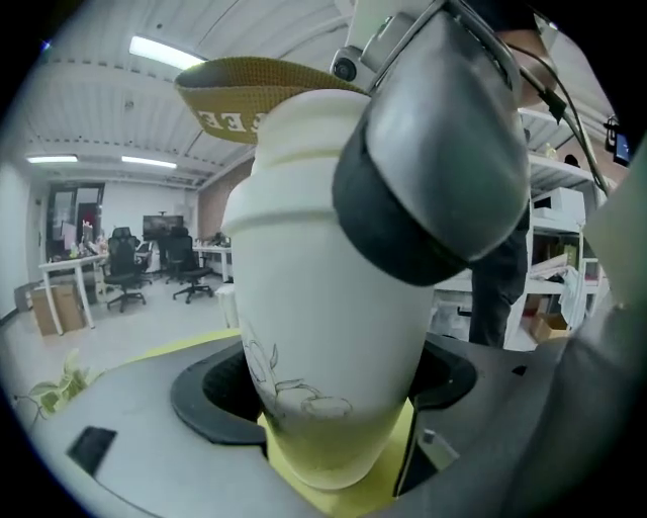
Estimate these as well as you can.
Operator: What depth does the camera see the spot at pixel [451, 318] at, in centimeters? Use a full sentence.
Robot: In camera coordinates, the spot at pixel [451, 318] has a depth of 85.0 centimeters.
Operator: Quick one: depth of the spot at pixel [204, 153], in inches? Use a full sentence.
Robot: The spot at pixel [204, 153] appears at a camera distance of 99.0 inches.
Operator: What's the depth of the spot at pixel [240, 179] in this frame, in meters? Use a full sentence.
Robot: The spot at pixel [240, 179] is at a depth of 2.773 meters.
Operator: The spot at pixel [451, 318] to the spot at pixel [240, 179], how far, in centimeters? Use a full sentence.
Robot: The straight-line distance between the spot at pixel [451, 318] and the spot at pixel [240, 179] is 391.6 centimeters.
